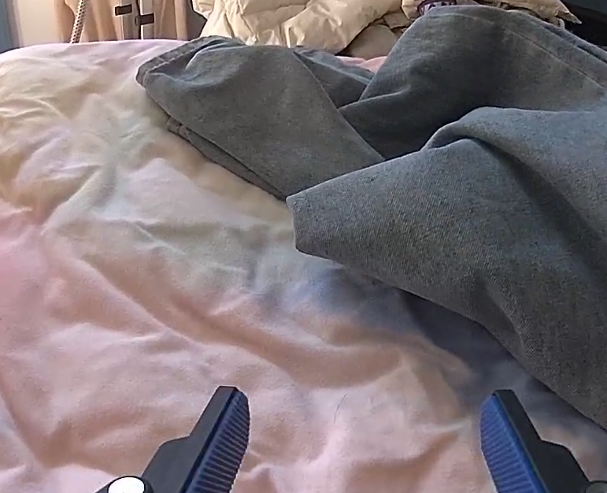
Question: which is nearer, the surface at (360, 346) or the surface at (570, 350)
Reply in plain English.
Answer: The surface at (570, 350), it seems.

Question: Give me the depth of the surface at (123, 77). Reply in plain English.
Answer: Its depth is about 40.7 cm.

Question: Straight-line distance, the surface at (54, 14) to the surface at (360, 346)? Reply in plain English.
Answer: Estimated: 144.0 cm.

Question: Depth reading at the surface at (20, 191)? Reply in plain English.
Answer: Depth: 29.2 cm.

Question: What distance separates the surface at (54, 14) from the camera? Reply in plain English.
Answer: The camera is 118.3 cm from the surface at (54, 14).

